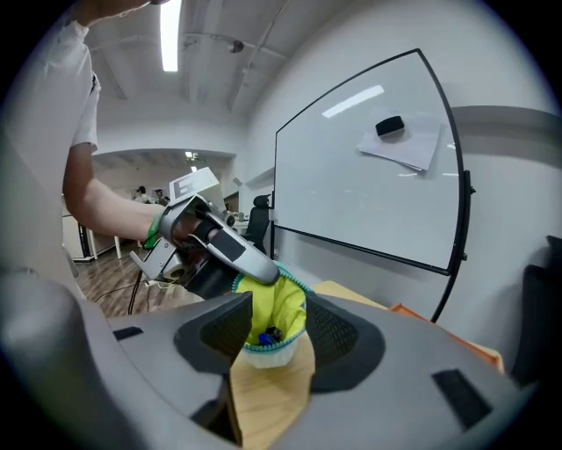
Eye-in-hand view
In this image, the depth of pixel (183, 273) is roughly 13.3 centimetres.
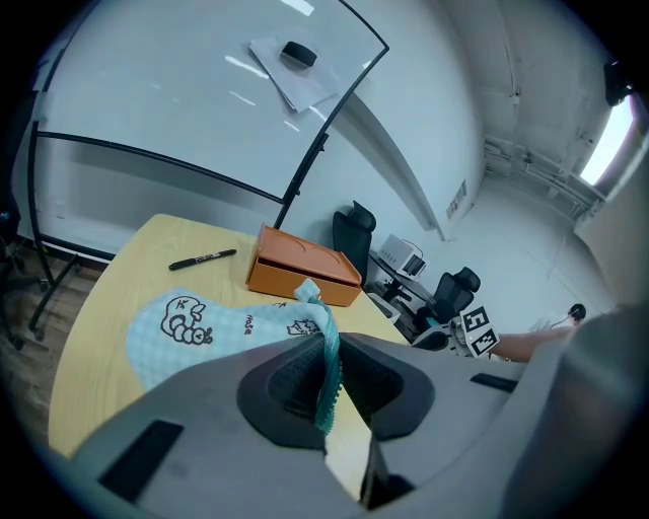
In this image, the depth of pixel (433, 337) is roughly 30.3 centimetres.
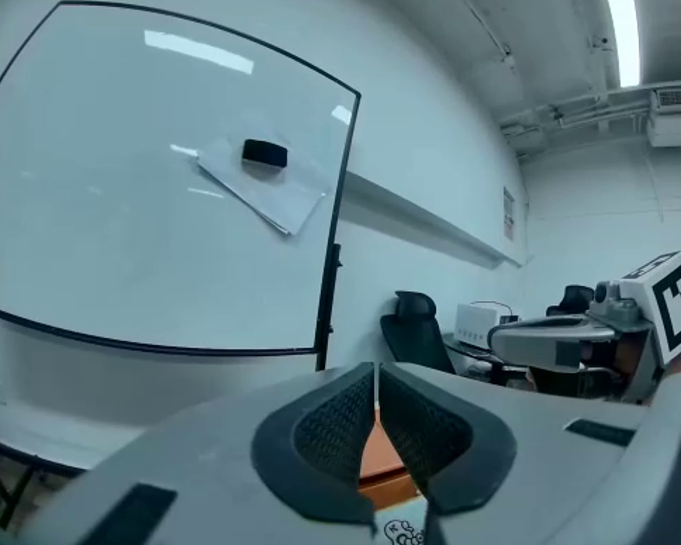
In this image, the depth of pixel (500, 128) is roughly 177.7 centimetres.
